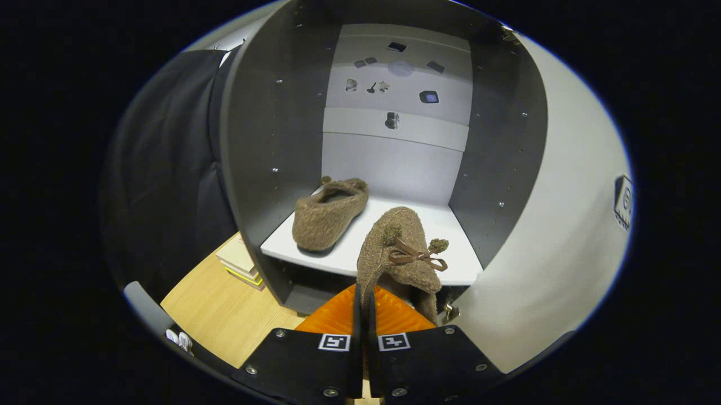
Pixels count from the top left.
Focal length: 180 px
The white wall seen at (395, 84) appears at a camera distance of 13.1 inches.
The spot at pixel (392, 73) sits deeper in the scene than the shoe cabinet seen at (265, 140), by 4.0 inches.
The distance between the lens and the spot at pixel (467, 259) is 9.7 inches.
